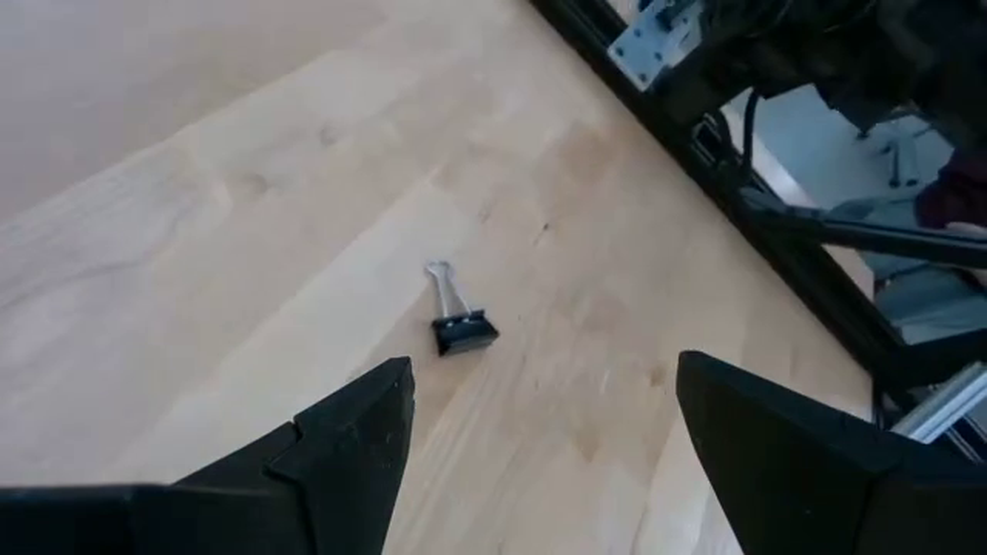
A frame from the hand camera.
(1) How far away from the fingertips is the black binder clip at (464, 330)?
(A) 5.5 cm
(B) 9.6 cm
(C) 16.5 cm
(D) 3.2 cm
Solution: C
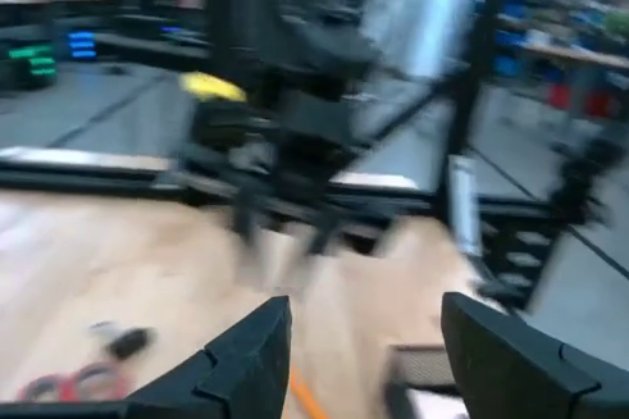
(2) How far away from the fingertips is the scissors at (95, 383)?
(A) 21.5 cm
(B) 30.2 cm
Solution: B
